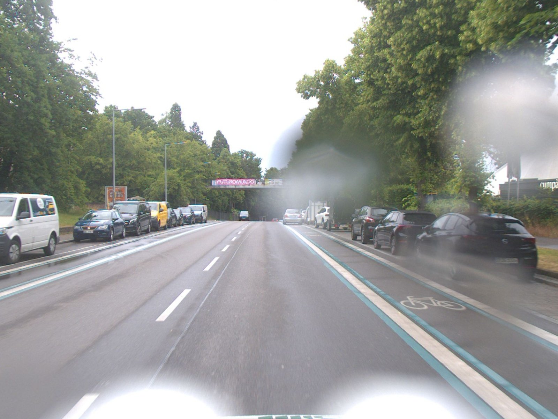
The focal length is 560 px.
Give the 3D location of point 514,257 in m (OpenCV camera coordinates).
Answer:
(4.73, 0.92, 11.35)

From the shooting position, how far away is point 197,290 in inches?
403

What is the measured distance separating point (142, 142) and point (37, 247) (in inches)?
2500

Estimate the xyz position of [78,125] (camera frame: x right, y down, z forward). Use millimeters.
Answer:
(-16237, -6450, 45461)

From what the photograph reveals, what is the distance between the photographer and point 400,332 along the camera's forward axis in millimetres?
6936

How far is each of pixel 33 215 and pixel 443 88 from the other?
1406 centimetres

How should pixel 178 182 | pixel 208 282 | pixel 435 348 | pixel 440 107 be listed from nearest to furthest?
pixel 435 348
pixel 208 282
pixel 440 107
pixel 178 182

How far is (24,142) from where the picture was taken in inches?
1236

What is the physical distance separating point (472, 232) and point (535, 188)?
56.2ft

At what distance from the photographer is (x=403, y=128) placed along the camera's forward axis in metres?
27.7

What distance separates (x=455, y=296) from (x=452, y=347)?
365cm

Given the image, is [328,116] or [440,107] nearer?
[440,107]

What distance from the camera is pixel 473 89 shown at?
20029 mm

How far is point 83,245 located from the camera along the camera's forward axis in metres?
23.3

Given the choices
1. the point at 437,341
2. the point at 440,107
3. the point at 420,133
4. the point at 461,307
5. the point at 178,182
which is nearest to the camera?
the point at 437,341

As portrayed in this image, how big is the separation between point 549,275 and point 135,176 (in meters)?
71.8

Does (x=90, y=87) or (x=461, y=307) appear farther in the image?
(x=90, y=87)

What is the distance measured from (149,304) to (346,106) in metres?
27.7

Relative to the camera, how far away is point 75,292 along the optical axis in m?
10.2

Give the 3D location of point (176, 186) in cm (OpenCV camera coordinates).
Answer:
(-1346, -292, 7389)

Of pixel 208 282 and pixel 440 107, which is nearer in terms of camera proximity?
pixel 208 282

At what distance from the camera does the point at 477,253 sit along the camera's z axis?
39.9ft

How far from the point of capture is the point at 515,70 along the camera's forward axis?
19.8m
